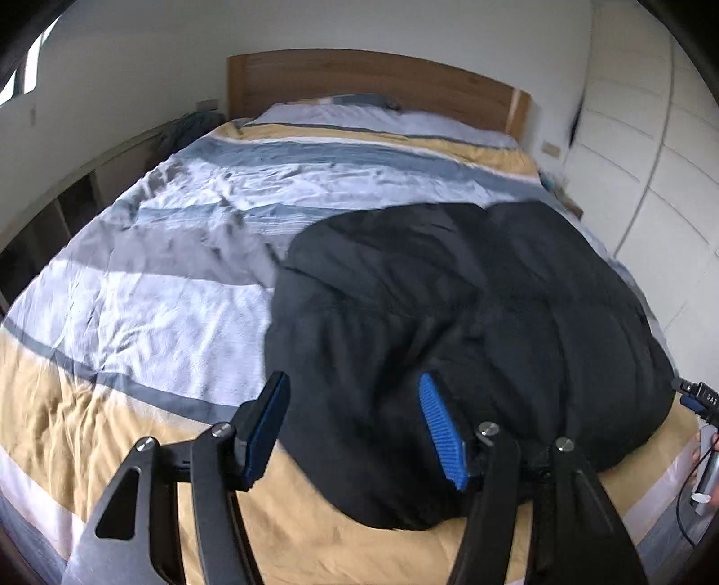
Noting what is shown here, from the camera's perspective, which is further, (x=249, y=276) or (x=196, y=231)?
(x=196, y=231)

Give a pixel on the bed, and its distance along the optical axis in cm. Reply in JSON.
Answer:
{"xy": [157, 288], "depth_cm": 34.3}

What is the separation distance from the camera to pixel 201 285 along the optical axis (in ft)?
1.181

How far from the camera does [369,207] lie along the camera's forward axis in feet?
1.920

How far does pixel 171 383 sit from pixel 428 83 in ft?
5.738

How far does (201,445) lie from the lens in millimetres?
63

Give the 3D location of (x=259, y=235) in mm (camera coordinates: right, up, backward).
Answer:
(-174, 121, -461)

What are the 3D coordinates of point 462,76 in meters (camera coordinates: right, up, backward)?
(0.616, 1.322, -1.118)

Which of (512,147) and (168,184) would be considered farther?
(512,147)

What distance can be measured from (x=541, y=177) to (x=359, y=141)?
130.9cm

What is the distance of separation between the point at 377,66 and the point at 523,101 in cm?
92.6

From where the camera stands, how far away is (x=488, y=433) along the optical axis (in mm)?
71

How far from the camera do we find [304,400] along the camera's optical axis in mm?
172

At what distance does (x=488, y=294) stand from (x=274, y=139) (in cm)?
115.2

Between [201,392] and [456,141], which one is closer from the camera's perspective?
[201,392]

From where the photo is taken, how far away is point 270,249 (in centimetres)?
43.2

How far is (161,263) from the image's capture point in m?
0.382

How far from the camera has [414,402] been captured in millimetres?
164
